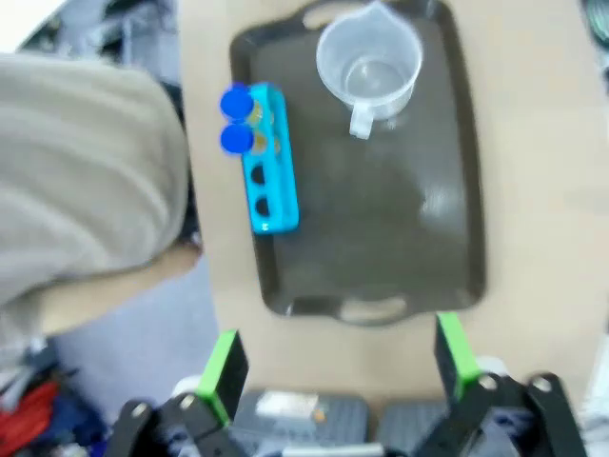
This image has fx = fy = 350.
Which is farther from the spot the photo was taken from, the surface at (166, 371) or the surface at (442, 66)?
Answer:
surface at (166, 371)
camera to the surface at (402, 425) distance pls
Report lengths in mm. Roughly is fine. Digits only.
Answer:
401
Which has more distance from the camera: the surface at (337, 61) or the surface at (130, 250)?
Answer:
surface at (130, 250)
From this vantage point, how far off is the surface at (517, 282)? Report lengths in mm. Roughly is fine. Digits only.
Answer:
391
How far from the camera would you say the surface at (133, 147) is? Report lengths in mm. Roughly is fine. Digits only.
Answer:
440
